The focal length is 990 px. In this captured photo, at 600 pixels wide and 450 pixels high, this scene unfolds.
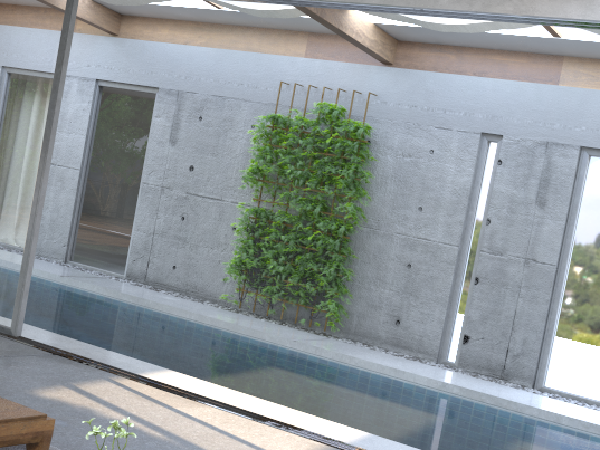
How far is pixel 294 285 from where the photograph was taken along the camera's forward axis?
11.5m

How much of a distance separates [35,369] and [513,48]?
5.89m

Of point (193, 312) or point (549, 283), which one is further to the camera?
point (193, 312)

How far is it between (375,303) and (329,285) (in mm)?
563

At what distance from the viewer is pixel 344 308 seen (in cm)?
1089

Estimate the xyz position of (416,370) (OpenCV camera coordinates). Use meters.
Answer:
(1.14, 1.43, 9.66)

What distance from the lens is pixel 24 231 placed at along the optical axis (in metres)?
7.91

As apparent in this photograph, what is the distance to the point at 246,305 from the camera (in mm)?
11812

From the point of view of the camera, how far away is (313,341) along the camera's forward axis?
10404 mm

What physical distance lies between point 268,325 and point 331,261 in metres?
0.99

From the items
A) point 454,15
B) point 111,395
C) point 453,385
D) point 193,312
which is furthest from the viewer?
point 193,312

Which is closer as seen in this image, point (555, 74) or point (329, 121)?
point (555, 74)

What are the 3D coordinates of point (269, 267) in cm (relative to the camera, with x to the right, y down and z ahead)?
(-33, 48, 1127)

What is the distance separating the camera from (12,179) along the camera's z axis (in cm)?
803

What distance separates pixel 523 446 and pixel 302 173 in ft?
15.3

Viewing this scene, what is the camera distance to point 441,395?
891 cm

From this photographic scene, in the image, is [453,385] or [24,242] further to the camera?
[453,385]

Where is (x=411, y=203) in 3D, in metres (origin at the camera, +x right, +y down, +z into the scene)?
(1.21, -0.23, 10.69)

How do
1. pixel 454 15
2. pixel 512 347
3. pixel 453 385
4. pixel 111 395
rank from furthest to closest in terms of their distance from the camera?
1. pixel 512 347
2. pixel 453 385
3. pixel 111 395
4. pixel 454 15

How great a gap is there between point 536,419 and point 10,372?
447 centimetres

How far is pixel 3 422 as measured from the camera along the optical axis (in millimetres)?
4214

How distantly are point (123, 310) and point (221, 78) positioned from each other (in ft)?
10.7

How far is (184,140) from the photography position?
12525 mm
